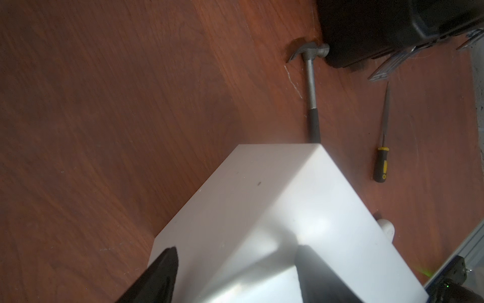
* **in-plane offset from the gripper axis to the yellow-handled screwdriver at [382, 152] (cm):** 27 to the right, then 5 down
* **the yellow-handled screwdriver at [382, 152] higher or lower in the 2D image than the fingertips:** higher
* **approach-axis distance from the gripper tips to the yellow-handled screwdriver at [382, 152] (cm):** 22
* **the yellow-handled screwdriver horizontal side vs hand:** right
